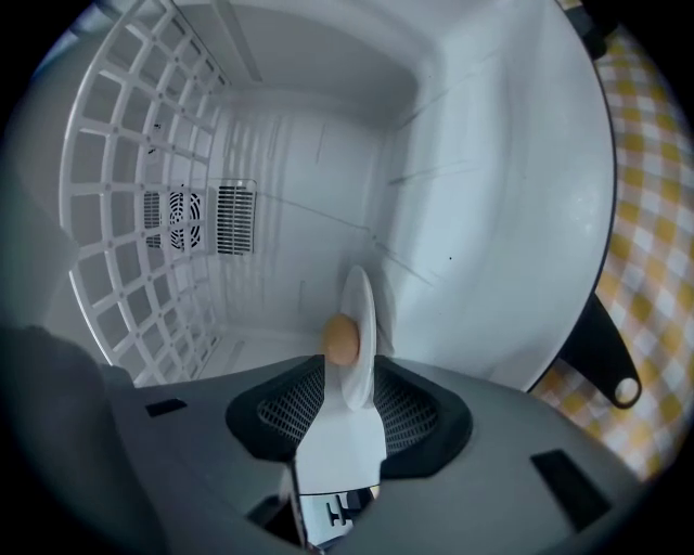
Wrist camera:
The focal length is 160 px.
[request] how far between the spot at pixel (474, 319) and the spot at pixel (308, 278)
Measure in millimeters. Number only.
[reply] 199
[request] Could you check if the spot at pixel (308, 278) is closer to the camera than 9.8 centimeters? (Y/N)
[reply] N.
